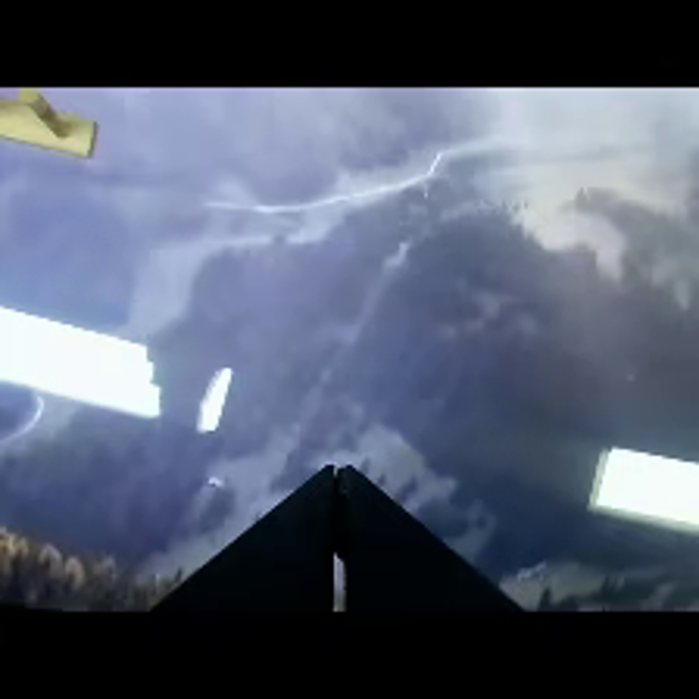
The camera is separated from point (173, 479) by 46.2 centimetres.
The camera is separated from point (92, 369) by 45.4 centimetres.
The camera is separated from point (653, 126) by 51.0 centimetres.
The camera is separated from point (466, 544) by 49.5 centimetres.
